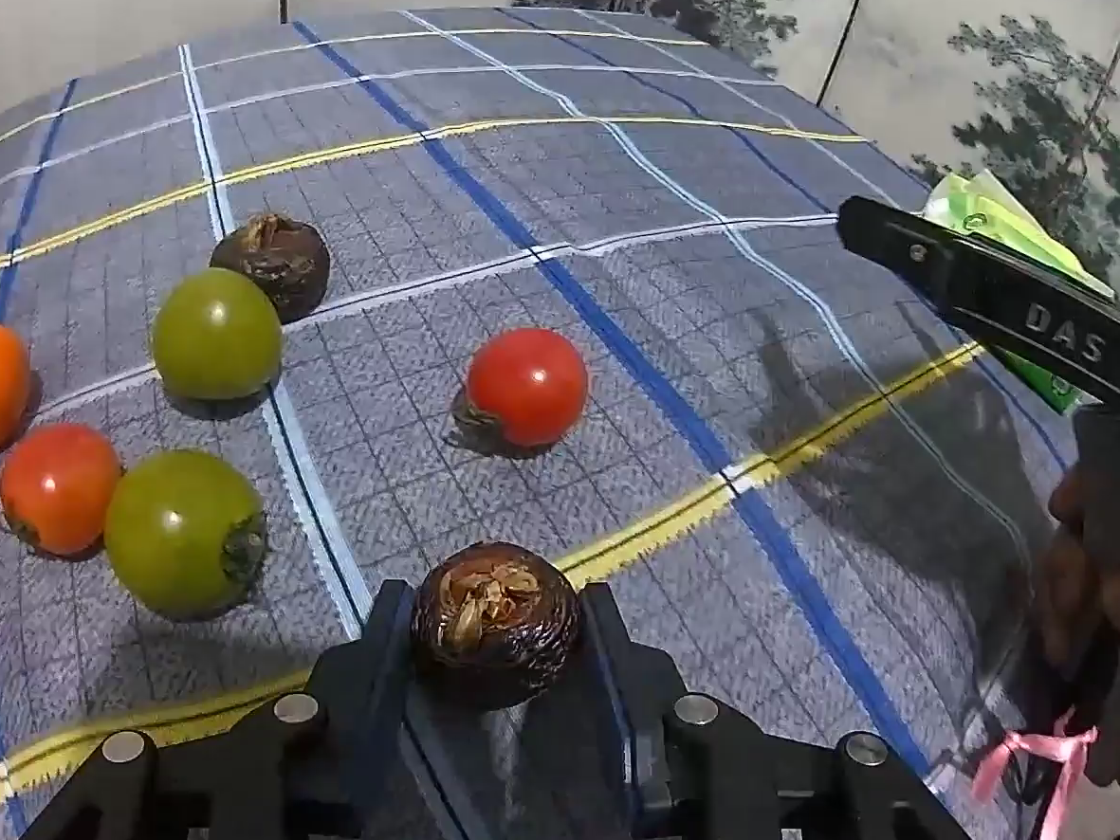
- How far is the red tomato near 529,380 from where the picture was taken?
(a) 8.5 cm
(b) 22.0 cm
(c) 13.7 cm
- c
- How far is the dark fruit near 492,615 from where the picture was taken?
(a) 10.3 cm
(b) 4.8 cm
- a
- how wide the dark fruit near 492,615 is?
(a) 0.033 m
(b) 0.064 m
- a
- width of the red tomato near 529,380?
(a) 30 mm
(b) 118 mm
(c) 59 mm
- a
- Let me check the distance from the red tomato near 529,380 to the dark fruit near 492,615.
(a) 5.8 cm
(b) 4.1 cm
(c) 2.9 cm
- a
